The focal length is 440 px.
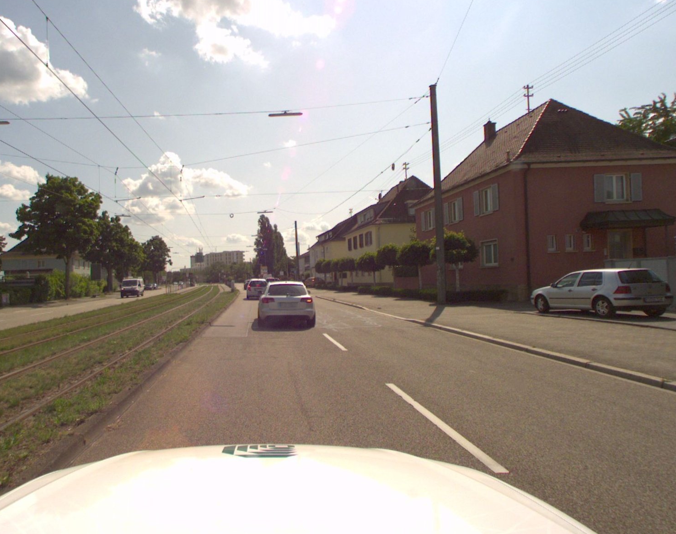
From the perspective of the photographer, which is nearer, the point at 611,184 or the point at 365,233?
the point at 611,184

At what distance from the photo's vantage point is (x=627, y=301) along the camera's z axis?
14.1 m

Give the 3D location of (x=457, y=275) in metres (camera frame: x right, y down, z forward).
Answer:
(5.93, 0.43, 24.93)

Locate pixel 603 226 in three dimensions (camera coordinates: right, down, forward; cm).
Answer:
(1253, -189, 2473)

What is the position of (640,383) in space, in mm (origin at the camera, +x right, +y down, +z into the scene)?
(4061, 1613, 7091)

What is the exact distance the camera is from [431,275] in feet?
111

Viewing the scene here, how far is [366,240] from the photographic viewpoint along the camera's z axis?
162 feet

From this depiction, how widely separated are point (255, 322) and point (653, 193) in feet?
70.2

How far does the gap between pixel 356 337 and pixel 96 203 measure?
3748cm

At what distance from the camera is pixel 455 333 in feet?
41.6

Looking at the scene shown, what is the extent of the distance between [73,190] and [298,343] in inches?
1450

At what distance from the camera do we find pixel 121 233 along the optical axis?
62.8 m

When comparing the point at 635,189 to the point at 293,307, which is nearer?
the point at 293,307

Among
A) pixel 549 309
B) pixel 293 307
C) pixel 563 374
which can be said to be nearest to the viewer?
pixel 563 374

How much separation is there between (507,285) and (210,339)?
18.3 metres

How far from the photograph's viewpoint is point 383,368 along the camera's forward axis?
7.67 m

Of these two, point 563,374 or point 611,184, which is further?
point 611,184

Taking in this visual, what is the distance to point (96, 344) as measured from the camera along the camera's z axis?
10017mm

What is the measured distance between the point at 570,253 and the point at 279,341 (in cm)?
1872

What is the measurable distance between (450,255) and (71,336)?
61.4ft

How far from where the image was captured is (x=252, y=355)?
8.71 m

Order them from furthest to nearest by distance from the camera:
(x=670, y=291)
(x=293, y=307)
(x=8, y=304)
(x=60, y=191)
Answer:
(x=60, y=191), (x=8, y=304), (x=670, y=291), (x=293, y=307)

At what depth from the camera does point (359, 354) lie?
9094 millimetres
